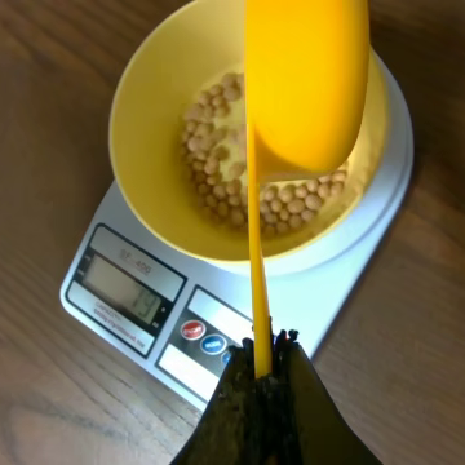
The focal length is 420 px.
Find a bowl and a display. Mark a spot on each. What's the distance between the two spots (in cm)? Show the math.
Bowl: pixel (189, 52), depth ≈ 19.8 cm
Display: pixel (111, 284), depth ≈ 25.0 cm
Difference across the image ≈ 12.9 cm
Depth difference = 25.0 − 19.8 = 5.2 cm
Total distance = √(difference across the image² + depth difference²) = √(12.9² + 5.2²) = 13.9 cm
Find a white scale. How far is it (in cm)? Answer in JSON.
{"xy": [163, 302], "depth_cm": 24.1}
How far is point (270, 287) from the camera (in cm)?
22.2
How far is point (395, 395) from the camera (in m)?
0.225
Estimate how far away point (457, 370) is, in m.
0.220
